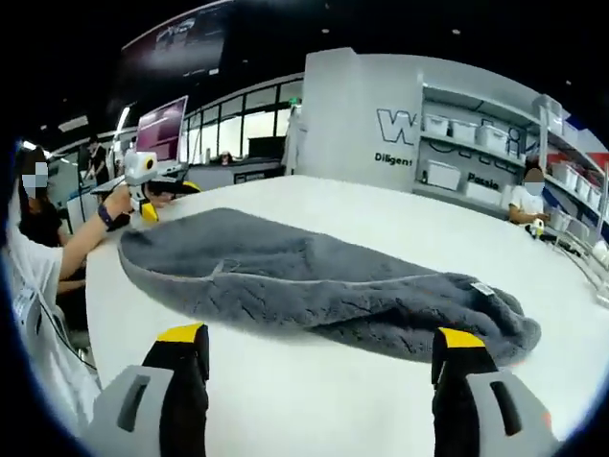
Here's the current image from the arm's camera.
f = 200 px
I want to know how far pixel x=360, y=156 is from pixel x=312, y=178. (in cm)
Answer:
The distance is about 171.9 centimeters.
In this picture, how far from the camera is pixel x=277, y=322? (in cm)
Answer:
Approximately 17.0 centimeters.
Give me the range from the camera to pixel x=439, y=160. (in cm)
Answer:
Maybe 204.4 centimeters.
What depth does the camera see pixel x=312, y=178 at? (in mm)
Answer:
1175 millimeters or so.
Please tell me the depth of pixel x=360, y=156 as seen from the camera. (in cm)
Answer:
Looks like 257.9 centimeters.
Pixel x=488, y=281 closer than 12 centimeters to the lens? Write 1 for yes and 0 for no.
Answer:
0
